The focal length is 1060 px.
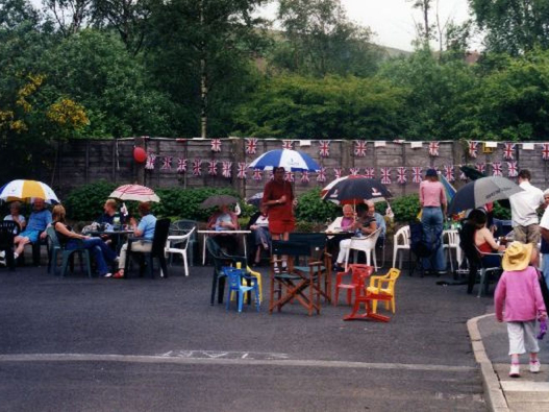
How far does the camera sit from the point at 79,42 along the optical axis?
36202 mm

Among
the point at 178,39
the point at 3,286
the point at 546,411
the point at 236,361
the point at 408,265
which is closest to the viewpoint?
the point at 546,411

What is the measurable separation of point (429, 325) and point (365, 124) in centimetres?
2474

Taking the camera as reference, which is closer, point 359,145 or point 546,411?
point 546,411

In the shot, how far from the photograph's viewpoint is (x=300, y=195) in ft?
79.9

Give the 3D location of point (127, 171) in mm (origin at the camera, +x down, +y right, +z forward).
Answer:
(-830, -3545, 25651)

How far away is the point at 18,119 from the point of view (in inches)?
972

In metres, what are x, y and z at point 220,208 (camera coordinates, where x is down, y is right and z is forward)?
(0.04, -1.14, 22.34)

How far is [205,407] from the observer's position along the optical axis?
27.6ft

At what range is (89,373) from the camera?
32.1 ft

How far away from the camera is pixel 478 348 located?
11.2 meters

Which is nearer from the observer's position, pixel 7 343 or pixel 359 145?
pixel 7 343

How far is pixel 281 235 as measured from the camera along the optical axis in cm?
1856

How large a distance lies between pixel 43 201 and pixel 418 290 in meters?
8.54

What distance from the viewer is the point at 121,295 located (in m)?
16.6

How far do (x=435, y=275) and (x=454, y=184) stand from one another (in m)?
5.06

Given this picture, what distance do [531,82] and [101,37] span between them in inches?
575

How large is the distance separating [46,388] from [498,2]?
40821 millimetres

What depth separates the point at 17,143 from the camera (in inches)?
968

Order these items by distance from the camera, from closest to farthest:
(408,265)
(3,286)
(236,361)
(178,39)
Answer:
(236,361) → (3,286) → (408,265) → (178,39)

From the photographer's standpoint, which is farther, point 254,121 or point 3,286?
point 254,121

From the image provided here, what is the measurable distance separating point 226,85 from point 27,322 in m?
26.4

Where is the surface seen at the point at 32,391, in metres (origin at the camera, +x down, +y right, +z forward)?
(1.56, -2.03, 8.95)
